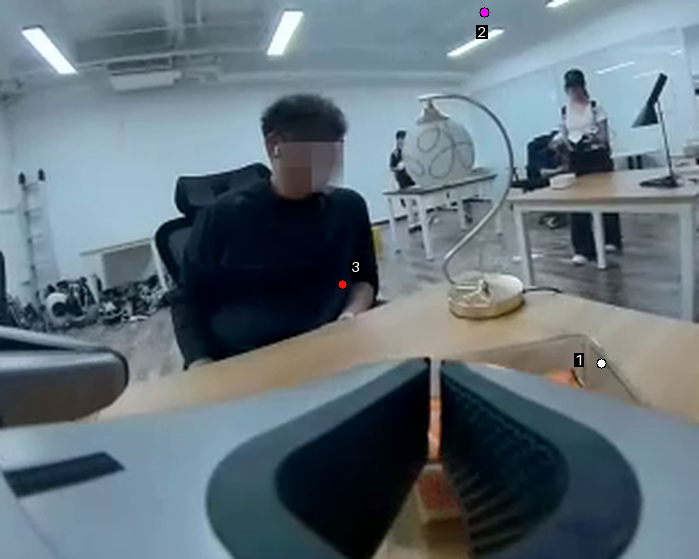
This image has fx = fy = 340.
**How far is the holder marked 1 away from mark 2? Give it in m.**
6.32 metres.

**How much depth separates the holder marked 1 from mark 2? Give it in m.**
4.05 metres.

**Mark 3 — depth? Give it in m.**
0.99 metres.

